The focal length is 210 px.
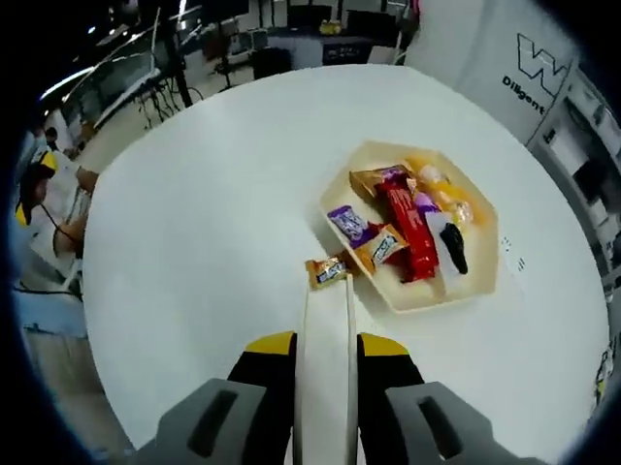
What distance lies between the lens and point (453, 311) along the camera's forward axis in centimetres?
16.9

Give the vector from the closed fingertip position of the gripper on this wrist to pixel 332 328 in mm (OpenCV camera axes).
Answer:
(-3, 18, 36)

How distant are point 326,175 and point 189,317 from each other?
0.719 feet

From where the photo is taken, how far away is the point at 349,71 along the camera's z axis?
0.46 meters

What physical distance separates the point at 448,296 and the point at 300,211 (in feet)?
0.55

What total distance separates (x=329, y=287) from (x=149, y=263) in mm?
214

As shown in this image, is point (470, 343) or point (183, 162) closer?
point (470, 343)

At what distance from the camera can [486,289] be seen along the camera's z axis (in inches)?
5.84

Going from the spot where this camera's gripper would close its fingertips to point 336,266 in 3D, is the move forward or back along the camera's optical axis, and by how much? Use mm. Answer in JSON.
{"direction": "forward", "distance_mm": 50}

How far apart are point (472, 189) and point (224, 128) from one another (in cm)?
40.0

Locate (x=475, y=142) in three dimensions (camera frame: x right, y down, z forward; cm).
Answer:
(33.9, -22.2, 32.0)

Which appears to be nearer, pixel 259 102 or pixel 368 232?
pixel 368 232

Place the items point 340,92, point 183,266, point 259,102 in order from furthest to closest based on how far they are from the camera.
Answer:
point 340,92 → point 259,102 → point 183,266

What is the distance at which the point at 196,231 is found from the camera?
0.20 metres

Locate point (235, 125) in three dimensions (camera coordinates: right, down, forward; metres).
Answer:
(-0.156, -0.208, 0.296)

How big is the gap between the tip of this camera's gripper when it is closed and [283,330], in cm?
5.9

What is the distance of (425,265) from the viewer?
0.532 ft

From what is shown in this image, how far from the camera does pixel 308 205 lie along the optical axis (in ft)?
0.71

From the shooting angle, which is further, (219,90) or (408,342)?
(219,90)

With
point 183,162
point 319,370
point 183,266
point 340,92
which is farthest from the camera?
point 340,92

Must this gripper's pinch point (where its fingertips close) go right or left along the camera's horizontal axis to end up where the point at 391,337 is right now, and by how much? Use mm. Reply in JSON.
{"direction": "right", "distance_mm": 49}

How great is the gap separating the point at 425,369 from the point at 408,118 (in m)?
0.41

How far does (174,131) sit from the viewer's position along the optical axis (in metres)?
0.31

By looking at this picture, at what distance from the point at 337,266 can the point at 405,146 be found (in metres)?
0.18

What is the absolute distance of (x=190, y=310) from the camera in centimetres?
16.2

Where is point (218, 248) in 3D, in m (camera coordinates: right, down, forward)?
(-0.108, 0.006, 0.192)

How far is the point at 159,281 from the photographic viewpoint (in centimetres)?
17.2
